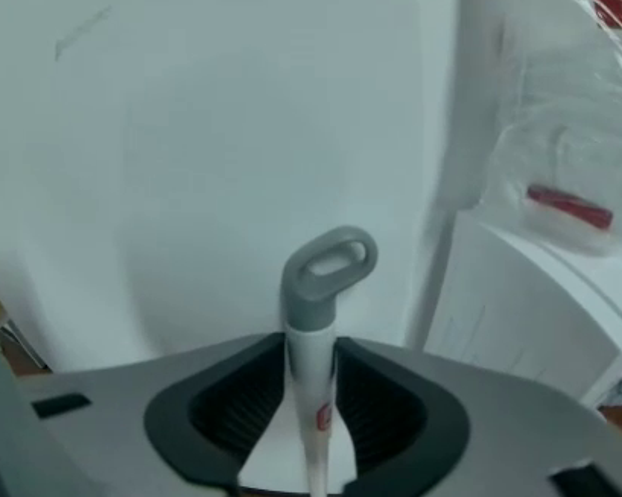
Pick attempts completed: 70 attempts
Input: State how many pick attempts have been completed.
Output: 70 attempts have been completed.
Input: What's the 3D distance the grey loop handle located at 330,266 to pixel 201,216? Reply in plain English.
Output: Looks like 6.4 centimeters.
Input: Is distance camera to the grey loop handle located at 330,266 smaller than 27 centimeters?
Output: yes
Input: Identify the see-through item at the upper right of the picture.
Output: It is a clear plastic bag with something red in it.
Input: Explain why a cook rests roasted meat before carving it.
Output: Resting lets the juices settle back into the meat, so fewer run out when it is cut.
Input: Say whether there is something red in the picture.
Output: Yes, there is.
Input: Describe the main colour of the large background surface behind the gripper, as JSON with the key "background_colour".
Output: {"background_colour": "white"}
